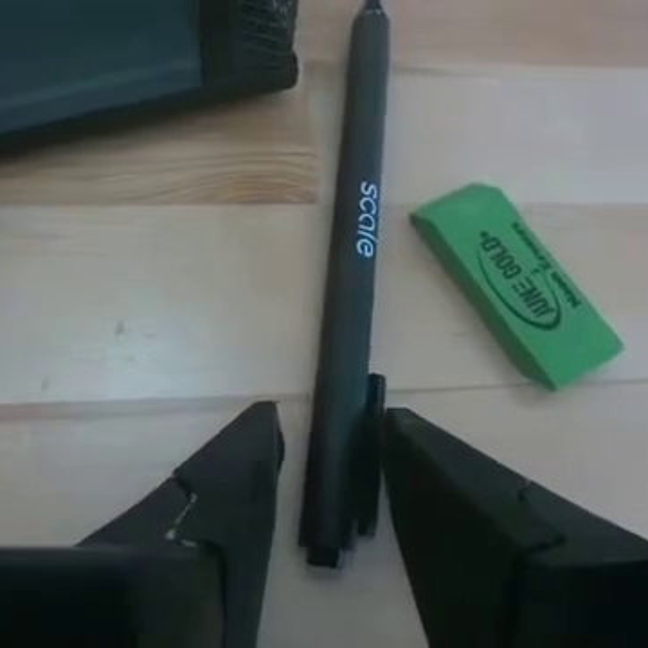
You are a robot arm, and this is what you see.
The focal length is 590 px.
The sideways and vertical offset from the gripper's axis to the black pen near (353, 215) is 4mm to the right and 38mm up.
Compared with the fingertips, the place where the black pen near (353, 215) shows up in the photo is higher.
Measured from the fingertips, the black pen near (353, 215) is 39mm away.
